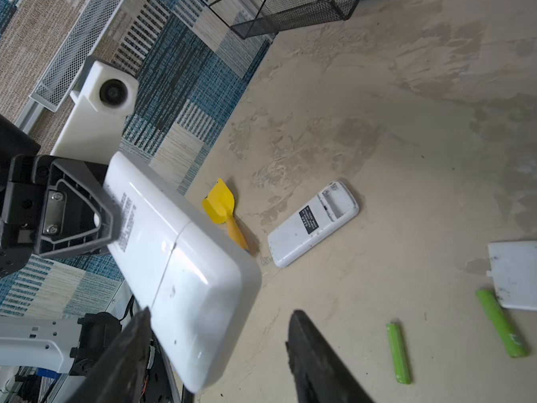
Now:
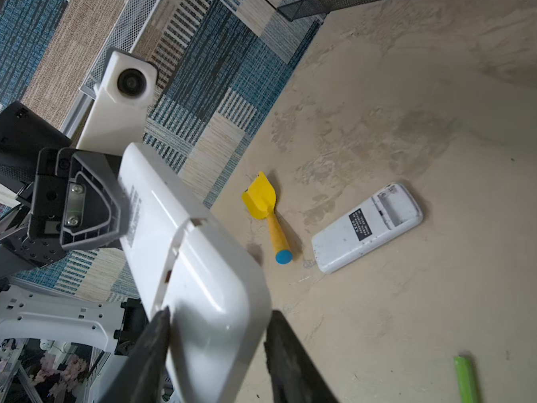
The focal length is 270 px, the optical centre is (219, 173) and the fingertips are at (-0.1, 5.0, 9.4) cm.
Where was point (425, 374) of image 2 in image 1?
[365, 344]
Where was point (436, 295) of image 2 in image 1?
[371, 275]
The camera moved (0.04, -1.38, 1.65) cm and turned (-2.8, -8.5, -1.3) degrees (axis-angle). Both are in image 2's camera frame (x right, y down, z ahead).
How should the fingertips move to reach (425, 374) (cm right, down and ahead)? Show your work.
In image 1: (365, 344)
Lens distortion: small
Without the rotation = (365, 344) rotated by (2.8, 8.5, 1.3) degrees = (412, 345)
Disparity in y = 345 - 374 = -29 px
Pixels from centre = 345 - 173 = 172 px
Depth = (focal length * move down - pixels from centre * move ahead) / disparity = (270 * (-1.38) - 172 * 1.65) / (-29) = (-372.6 - 283.8) / (-29) = -656.4 / (-29) = 22.6 cm
Right of the camera ≈ 17.3 cm
Down from the camera ≈ 15.8 cm
Offset = (right, down, depth) - fingertips = (17.3, 15.8, 22.6) - (-0.1, 5.0, 9.4) = (17.4, 10.8, 13.2) cm
Between the fingers? no
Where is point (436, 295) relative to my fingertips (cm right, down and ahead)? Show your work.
In image 1: (371, 275)
Lens distortion: small
Without the rotation = (371, 275) rotated by (2.8, 8.5, 1.3) degrees = (423, 274)
Disparity in y = 274 - 295 = -21 px
Pixels from centre = 274 - 173 = 101 px
Depth = (focal length * move down - pixels from centre * move ahead) / disparity = (270 * (-1.38) - 101 * 1.65) / (-21) = (-372.6 - 166.65) / (-21) = -539.25 / (-21) = 25.7 cm
Right of the camera ≈ 20.7 cm
Down from the camera ≈ 11.0 cm
Offset = (right, down, depth) - fingertips = (20.7, 11.0, 25.7) - (-0.1, 5.0, 9.4) = (20.8, 6.0, 16.3) cm
Between the fingers? no
